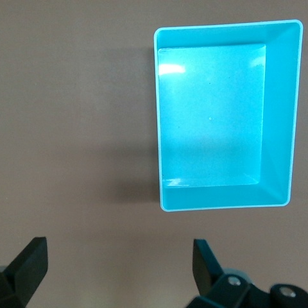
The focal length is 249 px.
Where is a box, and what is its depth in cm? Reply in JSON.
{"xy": [282, 115], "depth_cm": 45.8}
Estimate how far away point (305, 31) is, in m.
0.49
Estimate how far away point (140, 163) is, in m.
0.55
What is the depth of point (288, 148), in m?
0.44
